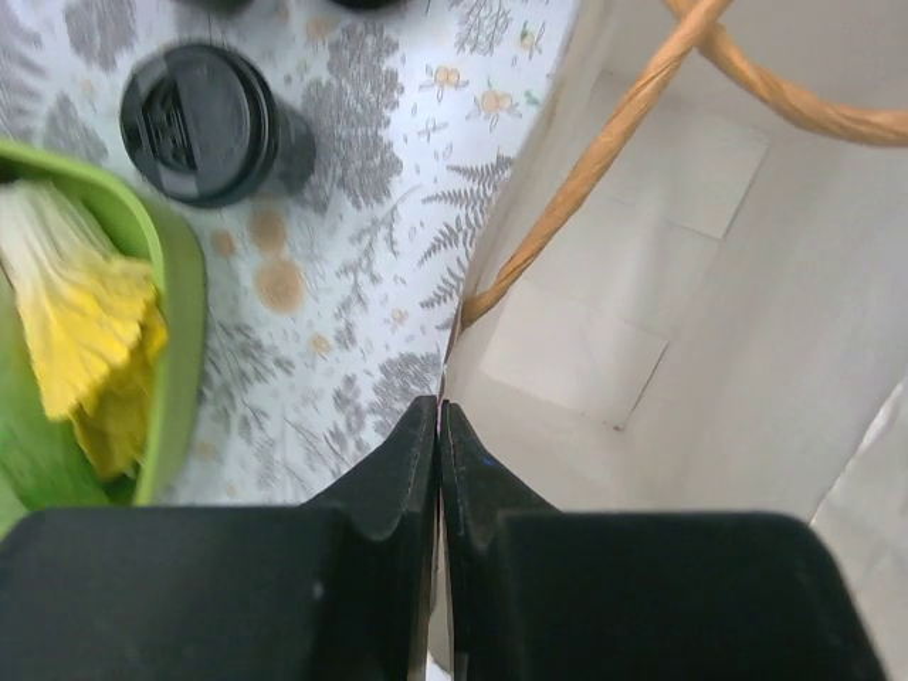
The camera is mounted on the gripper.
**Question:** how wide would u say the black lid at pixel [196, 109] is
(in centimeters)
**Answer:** Just about 8.5 cm.

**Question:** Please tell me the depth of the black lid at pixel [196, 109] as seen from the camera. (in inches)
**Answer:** It's roughly 11.7 in from the lens.

